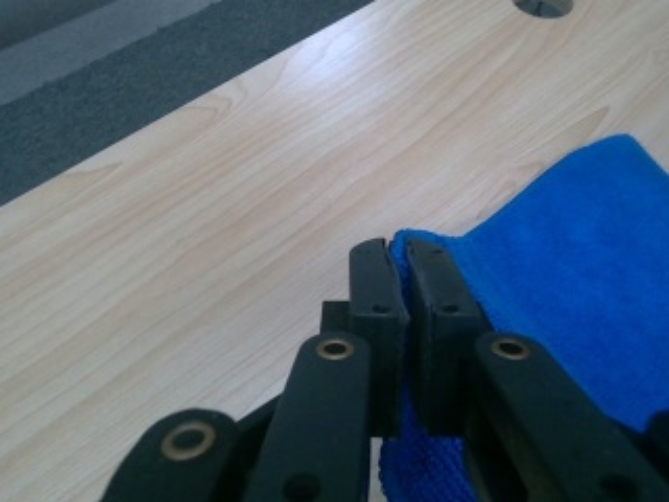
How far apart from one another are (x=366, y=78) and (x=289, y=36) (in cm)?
105.4

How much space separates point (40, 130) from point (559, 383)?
131.4cm

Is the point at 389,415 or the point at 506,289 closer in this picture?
the point at 389,415

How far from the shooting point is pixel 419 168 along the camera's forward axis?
0.28 meters

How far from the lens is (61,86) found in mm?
1172

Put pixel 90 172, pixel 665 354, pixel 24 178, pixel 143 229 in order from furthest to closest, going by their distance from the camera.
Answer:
1. pixel 24 178
2. pixel 90 172
3. pixel 143 229
4. pixel 665 354

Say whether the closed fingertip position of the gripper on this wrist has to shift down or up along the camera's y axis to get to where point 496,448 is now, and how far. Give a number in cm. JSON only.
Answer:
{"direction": "down", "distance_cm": 2.3}

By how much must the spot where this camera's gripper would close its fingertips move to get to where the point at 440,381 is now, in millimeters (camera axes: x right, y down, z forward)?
(5, 16, -33)

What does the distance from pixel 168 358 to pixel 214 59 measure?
1.15 metres

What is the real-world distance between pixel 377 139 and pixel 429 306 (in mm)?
223

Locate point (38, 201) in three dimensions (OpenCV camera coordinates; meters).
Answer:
(-0.176, -0.029, 0.275)

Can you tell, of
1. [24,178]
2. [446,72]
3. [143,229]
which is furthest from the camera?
[24,178]

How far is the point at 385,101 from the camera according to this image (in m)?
0.30

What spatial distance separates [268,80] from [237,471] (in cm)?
30.0

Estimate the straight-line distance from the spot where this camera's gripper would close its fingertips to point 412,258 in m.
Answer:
0.009

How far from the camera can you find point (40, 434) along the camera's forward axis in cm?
21.3

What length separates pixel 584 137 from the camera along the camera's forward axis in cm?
28.6

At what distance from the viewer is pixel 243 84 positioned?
1.036 feet

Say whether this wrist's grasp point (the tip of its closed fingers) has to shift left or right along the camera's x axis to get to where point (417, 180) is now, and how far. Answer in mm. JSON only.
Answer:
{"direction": "right", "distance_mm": 37}

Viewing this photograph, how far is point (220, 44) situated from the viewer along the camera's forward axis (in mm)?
1235

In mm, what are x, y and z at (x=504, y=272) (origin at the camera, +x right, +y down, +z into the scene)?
(92, 12, 241)

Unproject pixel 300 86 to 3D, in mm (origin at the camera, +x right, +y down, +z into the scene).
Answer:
(-23, -113, 314)

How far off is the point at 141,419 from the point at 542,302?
0.21 m

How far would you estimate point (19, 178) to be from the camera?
1044mm

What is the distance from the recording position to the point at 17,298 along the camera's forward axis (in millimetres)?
246

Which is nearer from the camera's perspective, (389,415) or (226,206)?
(389,415)

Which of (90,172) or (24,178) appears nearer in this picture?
(90,172)
